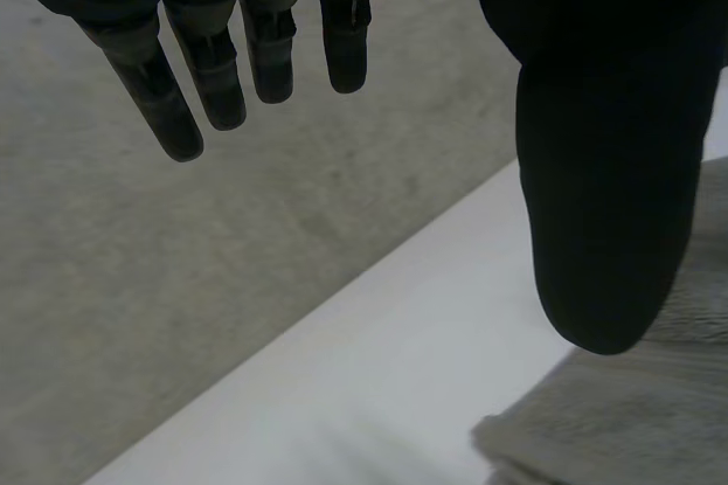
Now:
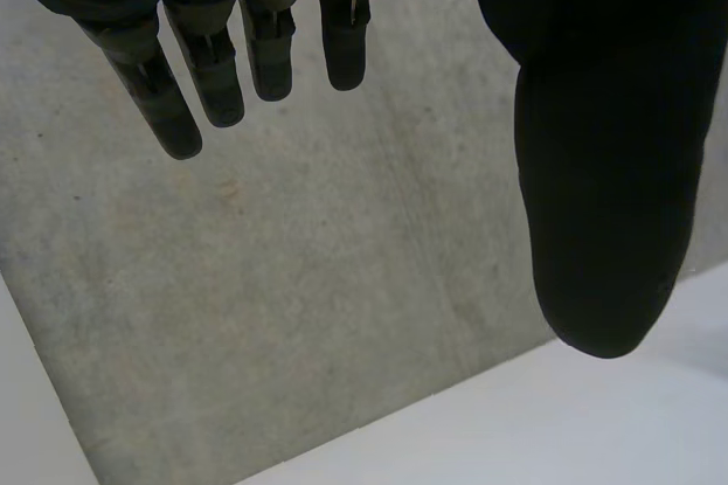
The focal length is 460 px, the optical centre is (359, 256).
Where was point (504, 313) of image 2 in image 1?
[355, 221]
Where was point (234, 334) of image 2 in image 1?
[39, 306]
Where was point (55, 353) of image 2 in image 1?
out of view
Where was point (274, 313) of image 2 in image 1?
[87, 270]
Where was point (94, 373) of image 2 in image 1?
out of view
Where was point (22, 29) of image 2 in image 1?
out of view
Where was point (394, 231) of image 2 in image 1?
[215, 151]
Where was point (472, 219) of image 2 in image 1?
[300, 125]
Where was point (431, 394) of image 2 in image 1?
[298, 321]
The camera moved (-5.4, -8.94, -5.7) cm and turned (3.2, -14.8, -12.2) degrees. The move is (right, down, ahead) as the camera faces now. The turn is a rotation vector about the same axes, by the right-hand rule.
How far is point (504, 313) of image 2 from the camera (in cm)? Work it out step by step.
Match in image 1: (355, 221)
Lens distortion: small
Without the rotation = (355, 221) rotated by (-3.2, 14.8, 12.2) degrees = (480, 259)
Disparity in y = 259 - 313 = -54 px
Pixels from centre = 259 - 256 = 3 px
Depth = (focal length * move down - pixels from centre * move ahead) / disparity = (460 * (-8.94) - 3 * (-5.7)) / (-54) = (-4112.4 - (-17.1)) / (-54) = -4095.3 / (-54) = 75.8 cm
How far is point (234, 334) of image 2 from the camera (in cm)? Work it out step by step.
Match in image 1: (39, 306)
Lens distortion: small
Without the rotation = (39, 306) rotated by (-3.2, 14.8, 12.2) degrees = (185, 275)
Disparity in y = 275 - 334 = -59 px
Pixels from centre = 275 - 256 = 19 px
Depth = (focal length * move down - pixels from centre * move ahead) / disparity = (460 * (-8.94) - 19 * (-5.7)) / (-59) = (-4112.4 - (-108.3)) / (-59) = -4004.1 / (-59) = 67.9 cm
